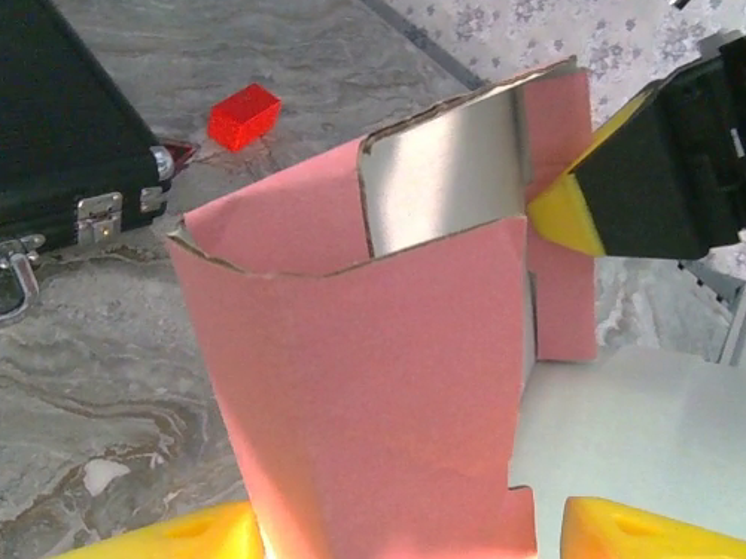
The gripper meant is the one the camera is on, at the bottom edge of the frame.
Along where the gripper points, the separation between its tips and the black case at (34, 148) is 26.8 centimetres.
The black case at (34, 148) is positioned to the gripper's left.
